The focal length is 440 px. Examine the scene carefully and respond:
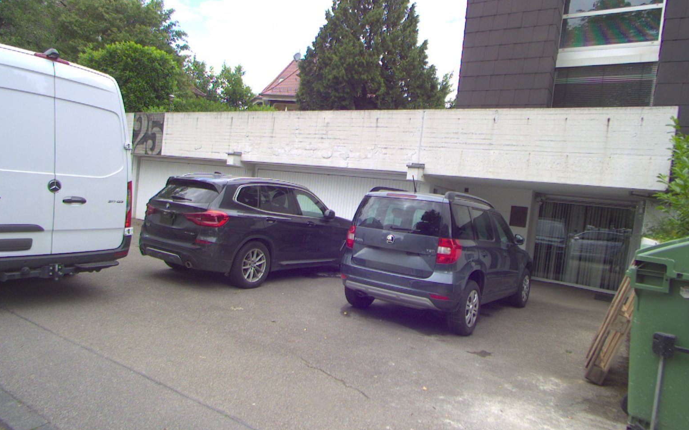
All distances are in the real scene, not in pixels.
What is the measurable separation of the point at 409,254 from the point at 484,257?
101 cm

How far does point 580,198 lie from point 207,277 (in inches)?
329

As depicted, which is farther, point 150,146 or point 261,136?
point 150,146

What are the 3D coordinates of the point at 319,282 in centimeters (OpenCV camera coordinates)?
(-44, 117, 790)

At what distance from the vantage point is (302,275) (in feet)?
27.7

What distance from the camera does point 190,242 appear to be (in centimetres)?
623

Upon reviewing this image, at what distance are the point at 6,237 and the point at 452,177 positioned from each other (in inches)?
293

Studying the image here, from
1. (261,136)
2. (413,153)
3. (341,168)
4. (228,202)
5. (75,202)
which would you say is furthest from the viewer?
(261,136)

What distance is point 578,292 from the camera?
951 cm

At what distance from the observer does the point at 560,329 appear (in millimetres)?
6107

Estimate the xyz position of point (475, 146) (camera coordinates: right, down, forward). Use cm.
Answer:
(260, -131, 870)

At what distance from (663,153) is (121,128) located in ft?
26.5

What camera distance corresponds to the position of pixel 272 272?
708cm

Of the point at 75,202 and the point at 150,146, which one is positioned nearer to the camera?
the point at 75,202

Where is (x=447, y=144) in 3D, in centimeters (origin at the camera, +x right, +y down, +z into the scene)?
(212, -140, 902)

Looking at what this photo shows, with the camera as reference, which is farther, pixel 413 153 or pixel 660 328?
pixel 413 153

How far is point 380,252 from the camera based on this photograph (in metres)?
5.46

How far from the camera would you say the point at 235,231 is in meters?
6.31

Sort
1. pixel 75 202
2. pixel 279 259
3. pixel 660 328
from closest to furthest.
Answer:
1. pixel 660 328
2. pixel 75 202
3. pixel 279 259

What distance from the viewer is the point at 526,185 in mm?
8928

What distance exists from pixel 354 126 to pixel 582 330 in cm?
625

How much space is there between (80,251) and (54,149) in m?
1.11

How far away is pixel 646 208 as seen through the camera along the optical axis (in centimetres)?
789
